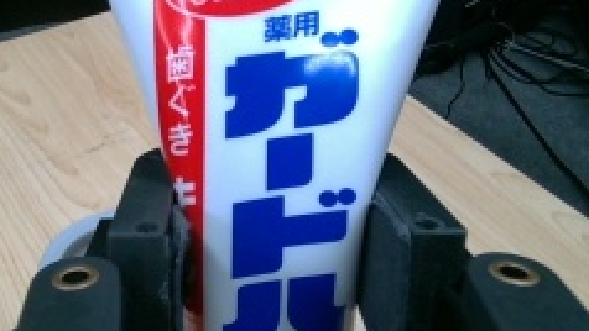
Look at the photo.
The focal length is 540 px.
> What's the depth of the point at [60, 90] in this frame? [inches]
Measured from the camera, the point at [60, 90] is 15.0 inches away.
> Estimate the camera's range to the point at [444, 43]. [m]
Along the camera's viewing axis, the point at [444, 43] is 1.626 metres out.
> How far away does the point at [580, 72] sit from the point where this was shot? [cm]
From where the picture was taken, the point at [580, 72] is about 176.5 centimetres away.
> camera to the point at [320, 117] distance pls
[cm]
The point at [320, 117] appears at a camera distance of 7.7 centimetres.
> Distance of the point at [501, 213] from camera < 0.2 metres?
no
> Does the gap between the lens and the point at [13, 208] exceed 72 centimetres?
no
